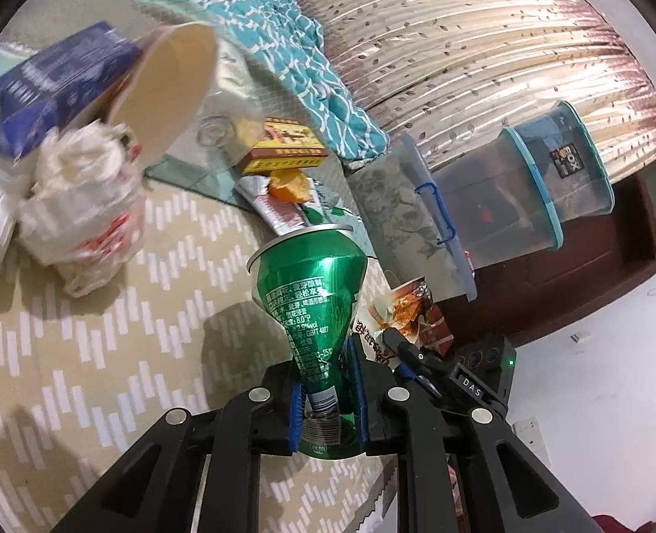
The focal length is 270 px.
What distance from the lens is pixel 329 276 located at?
0.100 m

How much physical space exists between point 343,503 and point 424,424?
0.568 feet

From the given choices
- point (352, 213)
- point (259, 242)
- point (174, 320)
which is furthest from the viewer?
point (352, 213)

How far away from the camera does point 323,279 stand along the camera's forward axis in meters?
0.099

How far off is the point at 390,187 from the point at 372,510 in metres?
0.661

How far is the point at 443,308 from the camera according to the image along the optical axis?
57.10 inches

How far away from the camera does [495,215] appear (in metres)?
0.613

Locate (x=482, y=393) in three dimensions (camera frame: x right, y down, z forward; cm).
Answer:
(13.5, 10.8, 18.9)

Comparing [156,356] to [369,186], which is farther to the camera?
[369,186]

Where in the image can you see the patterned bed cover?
(92,358)

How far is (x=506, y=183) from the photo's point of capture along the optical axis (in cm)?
58.1

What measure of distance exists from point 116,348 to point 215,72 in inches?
5.36

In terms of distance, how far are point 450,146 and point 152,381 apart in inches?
54.80

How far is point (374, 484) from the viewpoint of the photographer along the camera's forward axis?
20.0cm

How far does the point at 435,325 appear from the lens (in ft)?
4.247

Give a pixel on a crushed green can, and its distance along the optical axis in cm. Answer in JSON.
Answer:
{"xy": [309, 309], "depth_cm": 9.6}

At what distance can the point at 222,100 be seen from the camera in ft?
0.408

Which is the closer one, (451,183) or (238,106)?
(238,106)

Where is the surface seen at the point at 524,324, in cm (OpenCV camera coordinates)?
(114.6, 32.7, 125.9)
